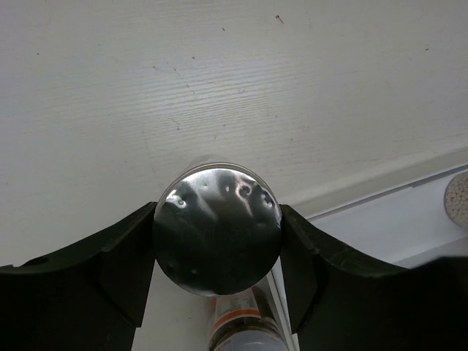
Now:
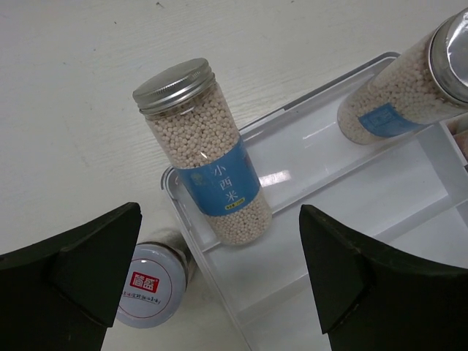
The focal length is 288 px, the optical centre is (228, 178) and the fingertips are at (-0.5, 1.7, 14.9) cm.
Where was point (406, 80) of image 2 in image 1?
out of view
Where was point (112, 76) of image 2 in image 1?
[209, 95]
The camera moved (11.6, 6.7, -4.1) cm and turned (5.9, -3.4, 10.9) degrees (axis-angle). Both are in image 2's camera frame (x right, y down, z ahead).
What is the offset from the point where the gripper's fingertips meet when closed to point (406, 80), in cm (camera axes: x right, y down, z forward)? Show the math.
Same point in image 1: out of view, so can't triangulate
Depth by eye ~ 19.7 cm
Right of the camera ~ 12.3 cm
Down from the camera ~ -6.8 cm
From the fingertips = (right, down, depth) - fingertips = (12.3, -6.8, 19.7) - (-0.5, 1.7, 14.9) = (12.8, -8.5, 4.8) cm
Between the fingers? no
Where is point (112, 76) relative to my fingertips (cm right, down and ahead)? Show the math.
Same point in image 1: (209, 95)
Lens distortion: small
Corrected for the turn = (209, 95) rotated by (-5.9, 3.4, -10.9) degrees = (214, 130)
Shift in x = 214 - 112 = 102 px
Pixels from centre = 214 - 228 = -14 px
Depth = (focal length * move right - pixels from centre * move ahead) / shift = (288 * 11.6 - (-14) * (-4.1)) / 102 = (3340.8 - 57.4) / 102 = 3283.4 / 102 = 32.2 cm
Right of the camera ~ -13.1 cm
Down from the camera ~ -11.5 cm
From the fingertips = (right, down, depth) - fingertips = (-13.1, -11.5, 32.2) - (-0.5, 1.7, 14.9) = (-12.6, -13.2, 17.3) cm
Between the fingers? no
